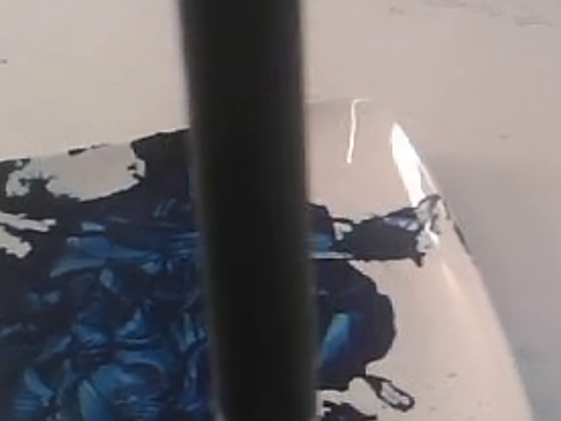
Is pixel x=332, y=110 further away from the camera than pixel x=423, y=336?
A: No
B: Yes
B: Yes
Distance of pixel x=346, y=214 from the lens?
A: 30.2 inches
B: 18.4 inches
B: 18.4 inches
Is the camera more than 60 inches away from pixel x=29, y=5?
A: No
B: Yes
A: No
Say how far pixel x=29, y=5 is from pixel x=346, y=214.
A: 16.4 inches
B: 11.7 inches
B: 11.7 inches
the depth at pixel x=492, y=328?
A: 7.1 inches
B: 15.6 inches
B: 15.6 inches
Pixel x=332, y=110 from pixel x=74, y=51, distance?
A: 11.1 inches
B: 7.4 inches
B: 7.4 inches
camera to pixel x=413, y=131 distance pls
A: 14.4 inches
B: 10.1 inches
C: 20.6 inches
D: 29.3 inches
C: 20.6 inches
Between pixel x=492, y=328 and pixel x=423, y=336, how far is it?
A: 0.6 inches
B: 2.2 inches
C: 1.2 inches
C: 1.2 inches
